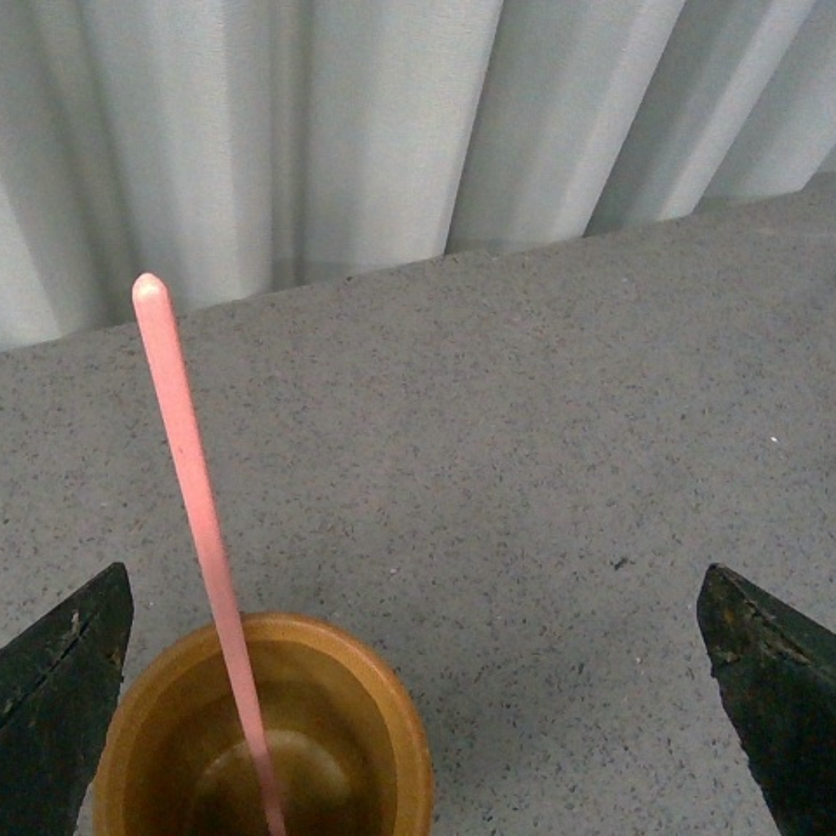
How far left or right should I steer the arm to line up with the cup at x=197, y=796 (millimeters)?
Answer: left 52 millimeters
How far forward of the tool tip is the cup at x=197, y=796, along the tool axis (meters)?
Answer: around 0.047 meters
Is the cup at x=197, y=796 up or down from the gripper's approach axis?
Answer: down
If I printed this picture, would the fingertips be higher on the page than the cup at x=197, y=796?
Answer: yes
